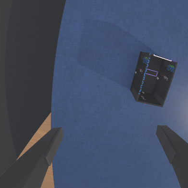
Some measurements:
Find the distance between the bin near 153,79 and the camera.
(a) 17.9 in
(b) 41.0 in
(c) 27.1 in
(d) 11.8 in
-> d
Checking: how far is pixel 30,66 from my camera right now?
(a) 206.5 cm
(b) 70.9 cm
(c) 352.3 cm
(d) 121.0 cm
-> b
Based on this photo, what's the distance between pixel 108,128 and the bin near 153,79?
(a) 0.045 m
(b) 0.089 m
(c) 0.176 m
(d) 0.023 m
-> c
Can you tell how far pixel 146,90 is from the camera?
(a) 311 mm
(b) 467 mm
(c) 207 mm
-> a
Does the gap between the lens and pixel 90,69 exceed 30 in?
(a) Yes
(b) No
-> b
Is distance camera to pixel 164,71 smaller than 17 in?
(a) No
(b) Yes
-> b
